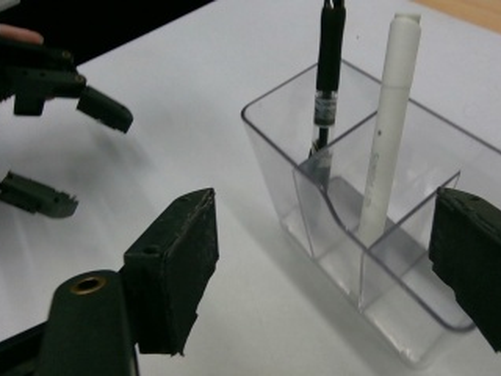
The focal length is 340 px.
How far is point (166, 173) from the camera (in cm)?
28.3
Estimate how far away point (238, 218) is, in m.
0.247
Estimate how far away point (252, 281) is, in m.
0.217
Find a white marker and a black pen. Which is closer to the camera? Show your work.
White marker: at (404, 25), depth ≈ 13.1 cm
Black pen: at (329, 74), depth ≈ 16.8 cm
Compare the depths: 13.1 < 16.8
Closer to the camera: white marker
